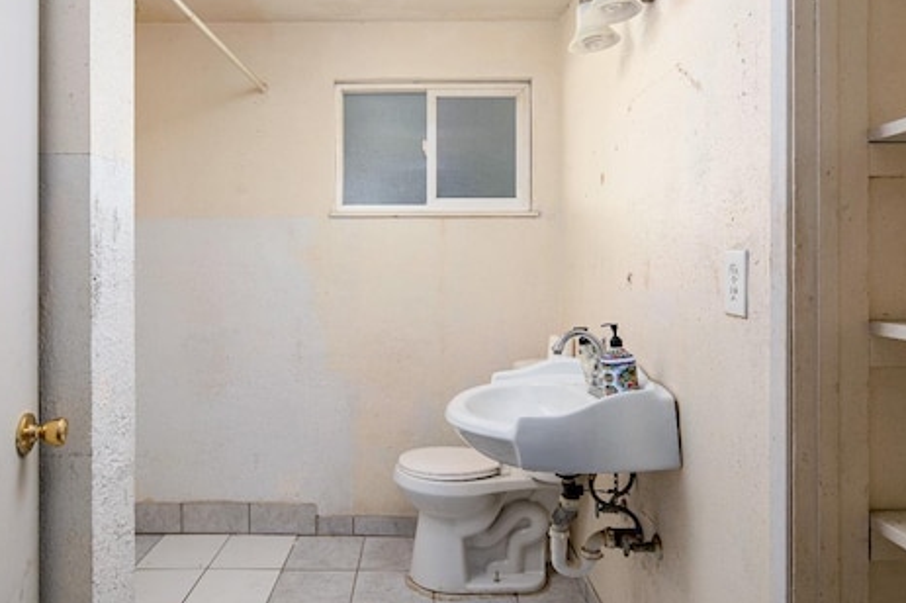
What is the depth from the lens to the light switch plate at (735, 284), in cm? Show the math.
Edges: (735, 249), (734, 317)
True span parallel to the image plane ≈ 12.7 cm
Span in pixels = √((735 − 734)² + (317 − 249)²) = 68 px
Focal length ≈ 540 px
Depth = focal length × true span / span in pixels = 540 × 12.7 / 68 = 100.9 cm
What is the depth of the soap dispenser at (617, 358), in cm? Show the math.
Edges: (610, 323), (622, 392)
True span parallel to the image plane ≈ 17.9 cm
Span in pixels = √((622 − 610)² + (392 − 323)²) = 70 px
Depth = focal length × true span / span in pixels = 540 × 17.9 / 70 = 138.1 cm
